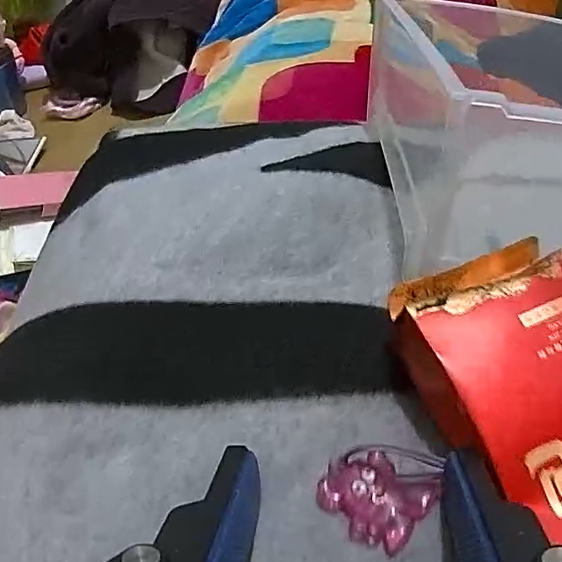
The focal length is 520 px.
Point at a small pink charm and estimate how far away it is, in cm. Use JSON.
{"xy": [362, 484], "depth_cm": 12.4}
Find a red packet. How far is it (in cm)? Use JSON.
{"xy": [526, 366], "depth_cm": 11.8}
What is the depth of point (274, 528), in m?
0.114
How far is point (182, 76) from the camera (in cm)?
76.3
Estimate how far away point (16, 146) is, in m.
0.672
